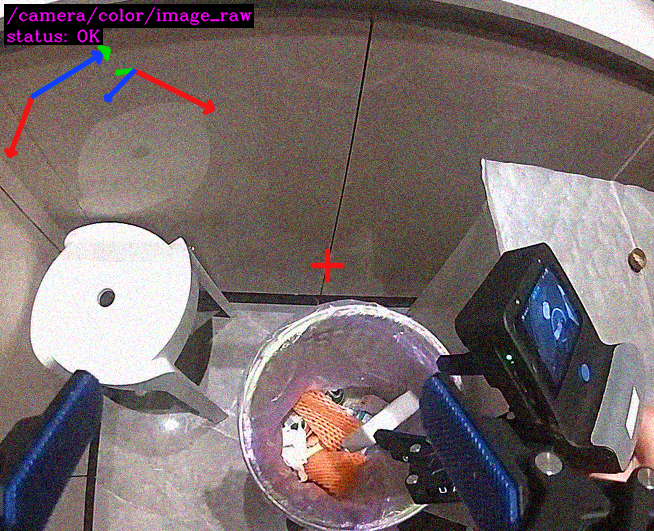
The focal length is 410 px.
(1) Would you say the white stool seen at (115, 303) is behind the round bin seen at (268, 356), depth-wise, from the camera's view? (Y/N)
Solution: Y
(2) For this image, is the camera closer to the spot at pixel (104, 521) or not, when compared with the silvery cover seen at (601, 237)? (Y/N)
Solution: N
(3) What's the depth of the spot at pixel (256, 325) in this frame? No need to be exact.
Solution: About 104cm
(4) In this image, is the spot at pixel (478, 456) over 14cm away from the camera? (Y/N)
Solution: N
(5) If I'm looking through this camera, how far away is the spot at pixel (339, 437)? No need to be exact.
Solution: About 60cm
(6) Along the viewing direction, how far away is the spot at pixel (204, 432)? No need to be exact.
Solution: About 91cm
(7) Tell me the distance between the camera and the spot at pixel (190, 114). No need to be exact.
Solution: About 45cm
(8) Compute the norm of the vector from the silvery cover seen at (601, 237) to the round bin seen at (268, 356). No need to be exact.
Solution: About 41cm
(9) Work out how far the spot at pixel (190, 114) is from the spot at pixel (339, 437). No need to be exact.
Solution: About 51cm
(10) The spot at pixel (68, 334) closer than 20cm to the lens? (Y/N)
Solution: N
